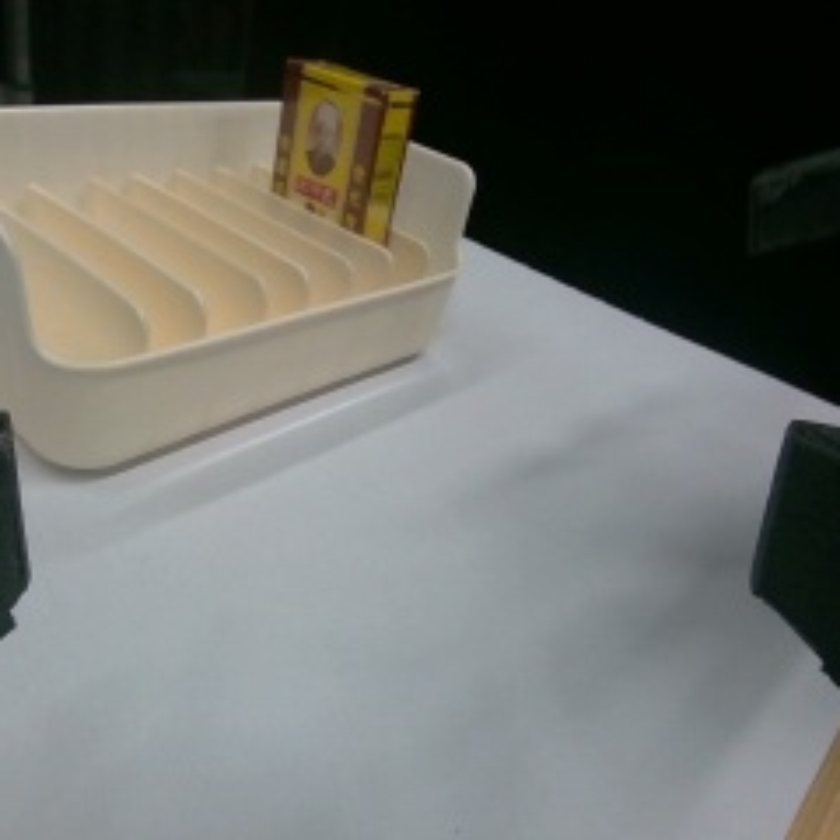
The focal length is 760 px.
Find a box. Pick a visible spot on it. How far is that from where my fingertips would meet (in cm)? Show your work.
Where the fingertips would meet: at (383, 471), depth ≈ 11.4 cm
Box: at (341, 148), depth ≈ 33.9 cm
Ahead = object depth - fingertip depth = 33.9 - 11.4 = 22.5 cm
Right of the fingertips ≈ 0.0 cm
Down from the fingertips ≈ -12.9 cm
Distance = √(ahead² + right² + down²) = √(22.5² + 0.0² + (-12.9)²) = 25.9 cm
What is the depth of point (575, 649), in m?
0.243
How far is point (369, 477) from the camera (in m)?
0.300
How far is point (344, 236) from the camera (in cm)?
35.2
